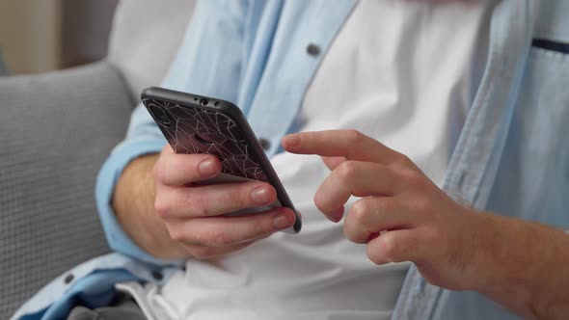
A gripper closing on the shirt cuff needs an opening of about 10.5 cm.
Taking its longest dimension, the smartphone at x=216, y=141 measures about 13.7 cm.
From where the picture was taken, the smartphone at x=216, y=141 is about 66.3 cm away.
The range from the camera to the shirt cuff is 90.0 cm.
